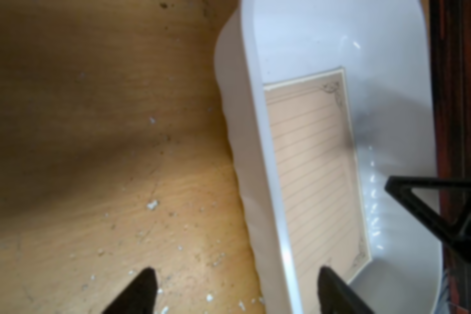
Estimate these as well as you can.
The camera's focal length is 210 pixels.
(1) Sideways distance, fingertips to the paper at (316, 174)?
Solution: Right 9.5 centimetres
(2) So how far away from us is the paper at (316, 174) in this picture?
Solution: 24.0 centimetres
